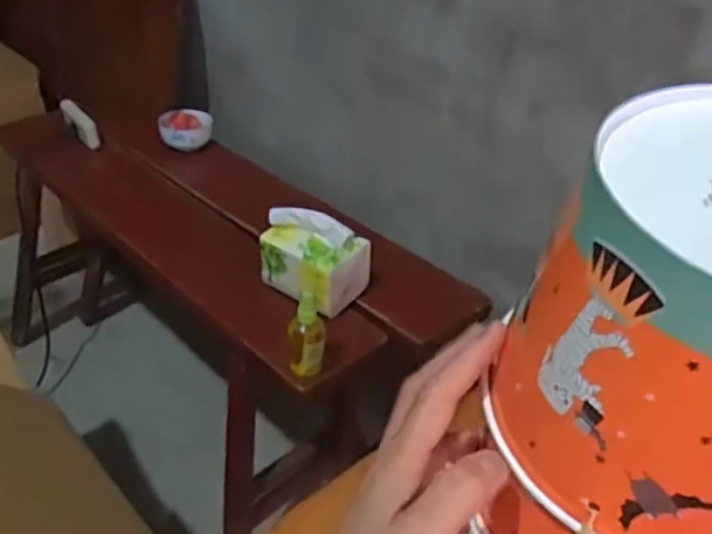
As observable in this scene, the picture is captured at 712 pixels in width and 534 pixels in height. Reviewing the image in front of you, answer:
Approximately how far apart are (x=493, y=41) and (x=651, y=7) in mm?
250

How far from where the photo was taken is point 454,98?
114.4cm

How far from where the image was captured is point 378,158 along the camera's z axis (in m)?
1.320

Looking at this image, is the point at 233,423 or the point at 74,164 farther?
the point at 74,164

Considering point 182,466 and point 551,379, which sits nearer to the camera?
point 551,379

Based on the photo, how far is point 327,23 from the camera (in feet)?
4.365

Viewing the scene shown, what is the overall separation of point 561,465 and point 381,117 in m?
1.044

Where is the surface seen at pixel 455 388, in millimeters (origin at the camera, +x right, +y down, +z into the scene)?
(45, 55, 324)

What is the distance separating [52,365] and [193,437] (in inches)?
14.86

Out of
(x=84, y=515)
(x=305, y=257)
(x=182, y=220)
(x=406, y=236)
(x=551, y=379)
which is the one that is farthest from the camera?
(x=406, y=236)

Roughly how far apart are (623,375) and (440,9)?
964 mm

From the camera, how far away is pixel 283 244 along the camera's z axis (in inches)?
37.53

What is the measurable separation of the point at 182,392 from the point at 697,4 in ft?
3.390

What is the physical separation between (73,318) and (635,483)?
1.468 metres

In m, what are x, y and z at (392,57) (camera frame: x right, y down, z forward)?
(0.061, -0.363, 1.229)

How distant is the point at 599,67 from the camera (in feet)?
3.004

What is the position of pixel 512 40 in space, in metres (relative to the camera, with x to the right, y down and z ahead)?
(0.222, -0.324, 1.024)

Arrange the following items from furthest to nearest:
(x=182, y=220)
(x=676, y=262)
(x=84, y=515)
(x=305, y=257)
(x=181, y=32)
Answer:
(x=181, y=32)
(x=182, y=220)
(x=305, y=257)
(x=84, y=515)
(x=676, y=262)

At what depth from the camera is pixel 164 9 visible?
1789mm

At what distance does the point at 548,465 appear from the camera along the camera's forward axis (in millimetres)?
306

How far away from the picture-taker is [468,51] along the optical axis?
109.6 centimetres

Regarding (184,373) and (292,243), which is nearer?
(292,243)

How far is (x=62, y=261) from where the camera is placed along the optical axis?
153.0 cm
